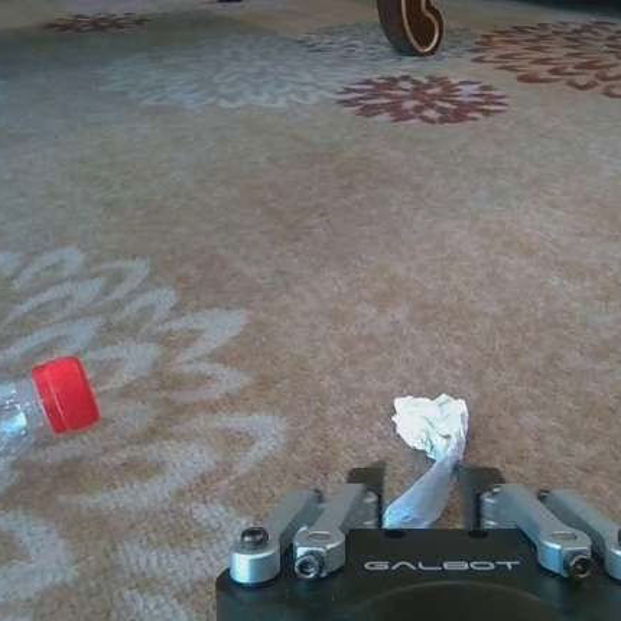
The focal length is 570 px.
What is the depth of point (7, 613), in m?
0.202
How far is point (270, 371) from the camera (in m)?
0.303
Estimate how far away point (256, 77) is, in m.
0.776
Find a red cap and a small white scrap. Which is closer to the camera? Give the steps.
Red cap: pixel (65, 393), depth ≈ 23.6 cm
Small white scrap: pixel (432, 426), depth ≈ 25.9 cm
Compare the depths: 23.6 < 25.9
Closer: red cap
